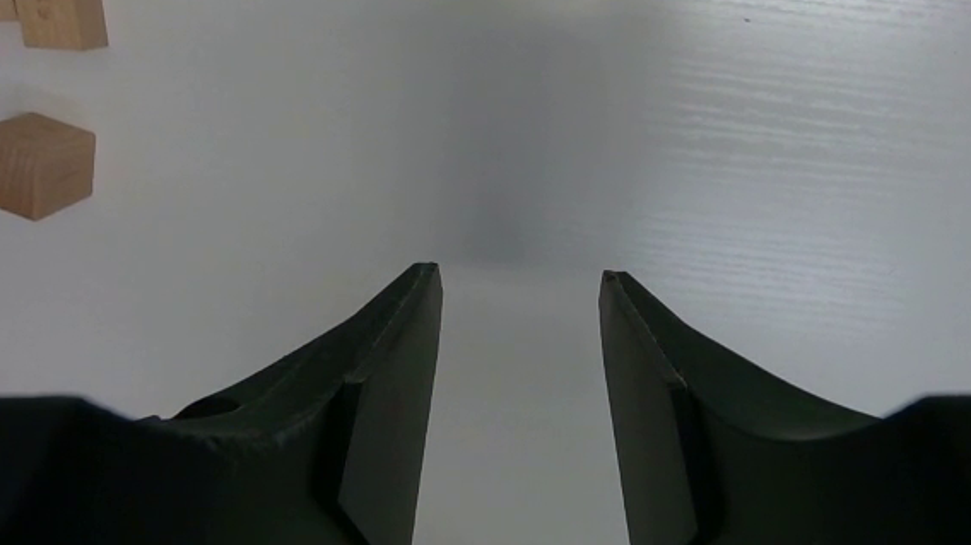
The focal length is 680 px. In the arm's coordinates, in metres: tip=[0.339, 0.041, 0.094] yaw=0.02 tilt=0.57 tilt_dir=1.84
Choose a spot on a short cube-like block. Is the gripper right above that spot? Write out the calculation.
Short cube-like block: pixel (29, 161)
Going straight down, the gripper lands at: (563, 159)
Error right in the image: about -0.200 m
Error up in the image: about -0.001 m
Image right, in the arm's axes = (cos(yaw), sin(yaw)) = (cos(0.02), sin(0.02)) = (1.000, 0.020)
Image up, in the arm's axes = (-sin(yaw), cos(yaw)) = (-0.020, 1.000)
Move = error right * image right + error up * image up = -0.200 * (1.000, 0.020) + (-0.001) * (-0.020, 1.000) = (-0.200, -0.005) m
New position = tip + move = (0.339, 0.041) + (-0.200, -0.005) = (0.139, 0.036) m
Length of the move = sqrt((-0.200)^2 + (-0.005)^2) = 0.200 m
Lined up (within 0.02 m)? 0.200 >= 0.02, so no
